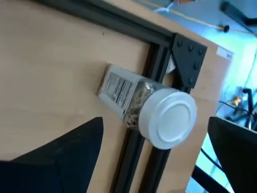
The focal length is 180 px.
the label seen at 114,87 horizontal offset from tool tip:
3.8 centimetres to the left
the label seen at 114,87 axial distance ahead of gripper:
7.6 centimetres
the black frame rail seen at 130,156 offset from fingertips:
2.5 centimetres to the left, then 10.9 centimetres down, then 10.5 centimetres forward
